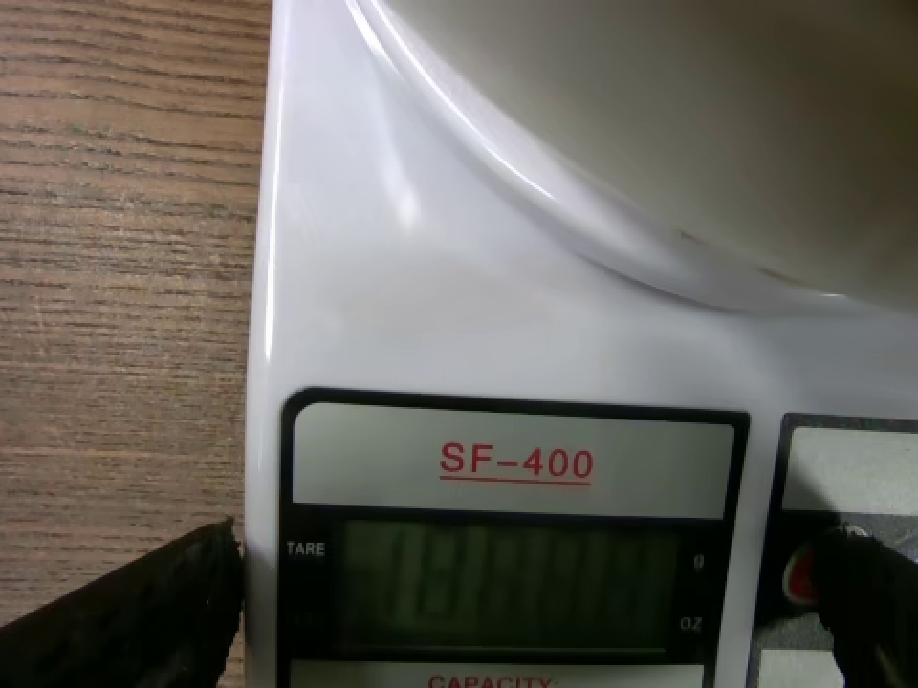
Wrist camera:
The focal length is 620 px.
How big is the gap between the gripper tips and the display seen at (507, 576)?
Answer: 0.2 in
